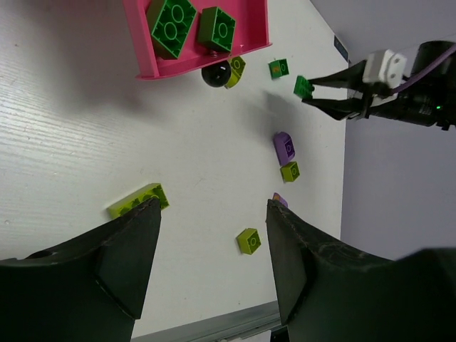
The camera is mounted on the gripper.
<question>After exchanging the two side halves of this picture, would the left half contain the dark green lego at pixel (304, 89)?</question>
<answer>yes</answer>
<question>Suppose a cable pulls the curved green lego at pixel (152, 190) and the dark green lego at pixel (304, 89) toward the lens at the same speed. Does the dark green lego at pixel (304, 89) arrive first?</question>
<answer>no</answer>
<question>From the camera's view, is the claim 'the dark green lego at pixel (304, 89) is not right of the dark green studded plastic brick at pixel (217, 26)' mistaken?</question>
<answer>yes</answer>
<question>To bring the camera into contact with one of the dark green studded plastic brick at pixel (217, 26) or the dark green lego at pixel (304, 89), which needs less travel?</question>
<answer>the dark green studded plastic brick</answer>
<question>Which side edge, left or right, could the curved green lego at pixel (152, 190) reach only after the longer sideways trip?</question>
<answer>right</answer>
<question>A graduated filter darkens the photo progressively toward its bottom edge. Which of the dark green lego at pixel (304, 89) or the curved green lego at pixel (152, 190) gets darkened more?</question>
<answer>the curved green lego</answer>
